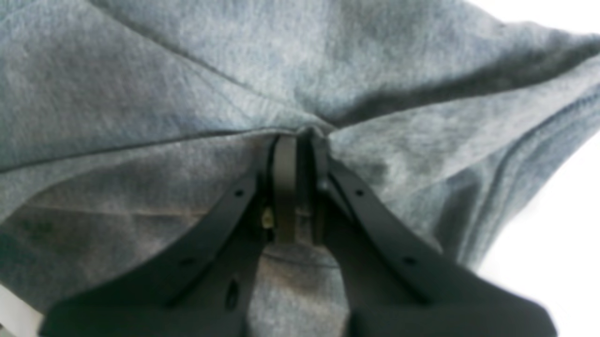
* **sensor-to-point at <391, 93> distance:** 4.3 inches
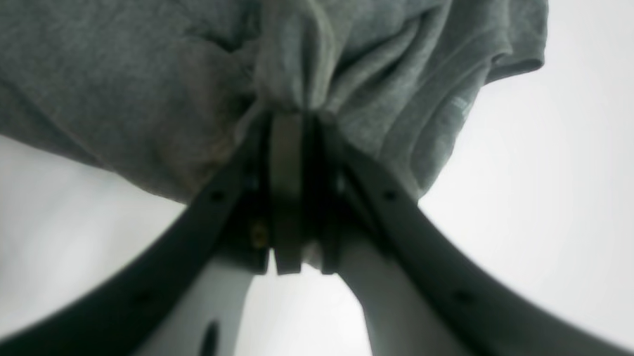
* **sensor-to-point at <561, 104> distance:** 11.4 inches
